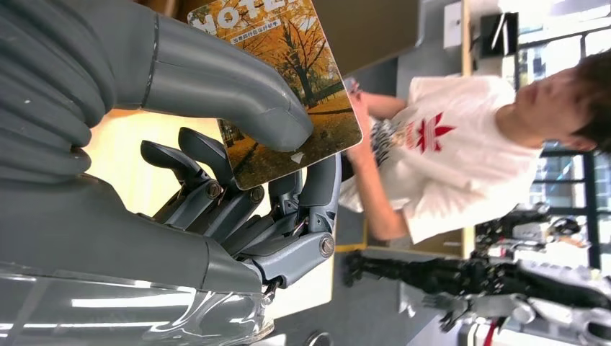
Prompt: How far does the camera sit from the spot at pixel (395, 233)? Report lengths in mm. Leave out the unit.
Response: 830

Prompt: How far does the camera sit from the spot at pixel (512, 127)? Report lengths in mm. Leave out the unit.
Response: 754

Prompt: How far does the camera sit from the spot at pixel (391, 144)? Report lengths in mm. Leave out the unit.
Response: 956

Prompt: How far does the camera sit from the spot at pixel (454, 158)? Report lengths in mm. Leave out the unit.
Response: 826

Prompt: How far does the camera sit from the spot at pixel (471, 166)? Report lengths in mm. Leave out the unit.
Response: 796

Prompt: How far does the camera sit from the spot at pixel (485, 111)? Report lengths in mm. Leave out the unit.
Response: 806

